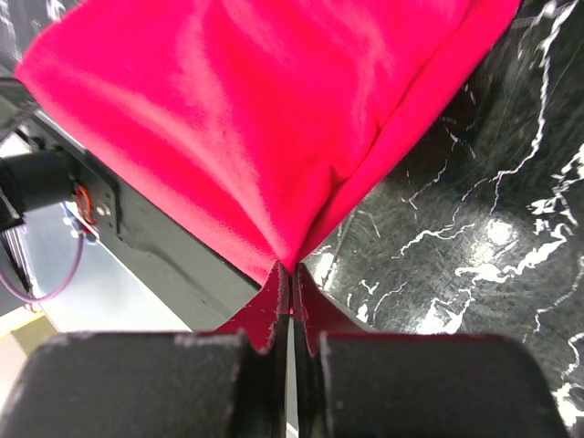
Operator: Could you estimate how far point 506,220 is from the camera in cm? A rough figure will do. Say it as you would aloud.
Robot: sixteen centimetres
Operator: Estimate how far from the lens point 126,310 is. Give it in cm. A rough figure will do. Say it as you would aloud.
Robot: forty-nine centimetres
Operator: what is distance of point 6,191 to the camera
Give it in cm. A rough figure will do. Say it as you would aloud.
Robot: thirty-six centimetres
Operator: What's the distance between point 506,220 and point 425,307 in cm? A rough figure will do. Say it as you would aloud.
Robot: seven centimetres
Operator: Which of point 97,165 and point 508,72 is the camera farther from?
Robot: point 97,165
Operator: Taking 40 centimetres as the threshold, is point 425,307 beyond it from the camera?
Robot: no
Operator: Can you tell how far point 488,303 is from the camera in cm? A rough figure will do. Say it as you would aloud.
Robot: eighteen centimetres
